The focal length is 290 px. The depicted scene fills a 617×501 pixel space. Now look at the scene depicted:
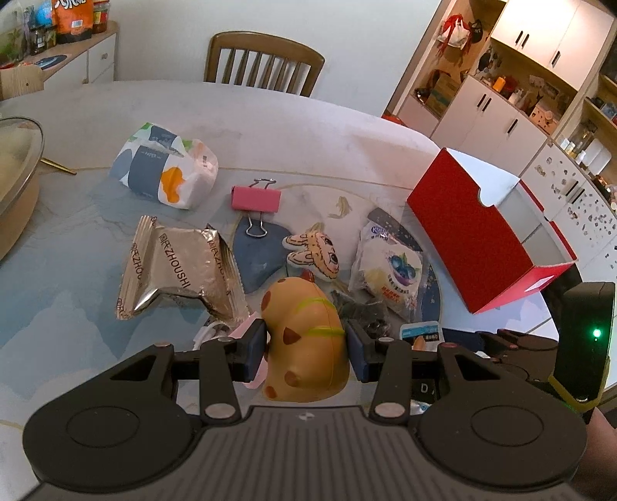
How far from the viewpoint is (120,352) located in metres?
0.181

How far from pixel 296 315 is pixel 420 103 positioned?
3179 millimetres

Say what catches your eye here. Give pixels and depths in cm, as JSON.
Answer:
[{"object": "squishy toy", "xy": [305, 343], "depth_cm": 11.9}, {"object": "foil packet", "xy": [177, 270], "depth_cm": 19.7}, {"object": "binder clip", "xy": [255, 199], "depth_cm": 30.2}, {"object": "box", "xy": [474, 235], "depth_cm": 32.1}]

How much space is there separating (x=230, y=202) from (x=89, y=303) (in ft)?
0.605

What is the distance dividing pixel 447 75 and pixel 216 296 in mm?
3155

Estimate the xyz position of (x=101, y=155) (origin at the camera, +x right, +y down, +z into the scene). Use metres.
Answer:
(-0.268, -0.135, 0.294)

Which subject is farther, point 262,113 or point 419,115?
point 419,115

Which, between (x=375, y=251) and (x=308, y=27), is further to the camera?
(x=308, y=27)

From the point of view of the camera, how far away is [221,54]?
92.7cm

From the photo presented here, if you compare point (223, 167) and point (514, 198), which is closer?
point (223, 167)

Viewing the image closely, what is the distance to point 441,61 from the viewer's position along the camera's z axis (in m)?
2.328

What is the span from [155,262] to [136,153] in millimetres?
147

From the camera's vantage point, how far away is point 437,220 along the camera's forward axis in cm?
38.0

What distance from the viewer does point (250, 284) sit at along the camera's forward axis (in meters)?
0.258

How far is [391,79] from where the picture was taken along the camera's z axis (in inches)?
46.66

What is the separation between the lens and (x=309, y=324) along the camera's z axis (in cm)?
12.3

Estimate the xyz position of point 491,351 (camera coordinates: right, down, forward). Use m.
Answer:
(0.167, 0.084, 0.210)

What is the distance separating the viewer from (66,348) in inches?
6.36
